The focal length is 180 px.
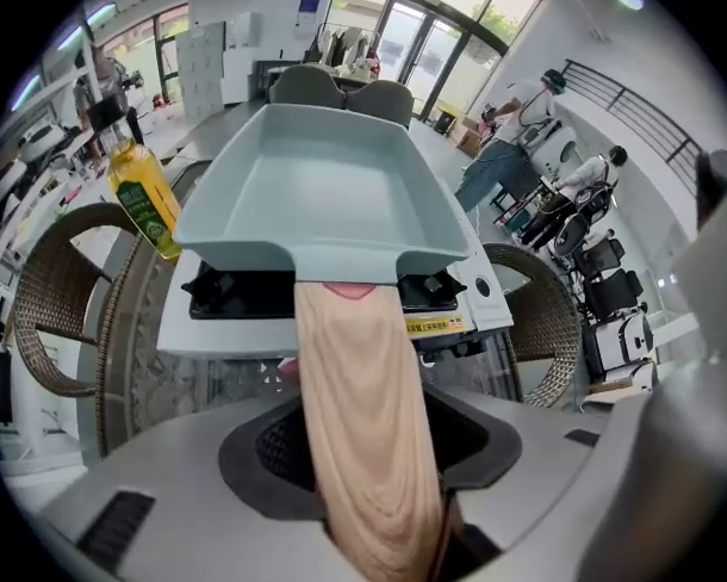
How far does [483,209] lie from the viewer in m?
1.901

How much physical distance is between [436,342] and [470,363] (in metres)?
0.147

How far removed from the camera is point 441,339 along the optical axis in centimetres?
14.7

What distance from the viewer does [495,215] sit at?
1.944 m

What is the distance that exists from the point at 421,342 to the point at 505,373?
0.235 metres

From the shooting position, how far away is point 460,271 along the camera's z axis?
0.181m

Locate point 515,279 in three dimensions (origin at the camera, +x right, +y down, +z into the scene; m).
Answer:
(1.521, -0.125, 1.477)

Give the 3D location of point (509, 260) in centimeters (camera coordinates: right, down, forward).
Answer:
(51.0, -11.1, 52.1)

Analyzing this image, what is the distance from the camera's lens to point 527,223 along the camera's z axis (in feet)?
5.808

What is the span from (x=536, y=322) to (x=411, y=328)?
0.666m

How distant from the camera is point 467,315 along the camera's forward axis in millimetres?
160

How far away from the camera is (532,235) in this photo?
5.466ft

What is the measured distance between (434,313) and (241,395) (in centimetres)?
22.2

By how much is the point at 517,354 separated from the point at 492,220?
204.2cm

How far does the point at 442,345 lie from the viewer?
0.150m

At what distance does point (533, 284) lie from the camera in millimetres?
498

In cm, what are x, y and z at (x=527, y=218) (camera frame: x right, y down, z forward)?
(209.3, -95.2, 173.5)
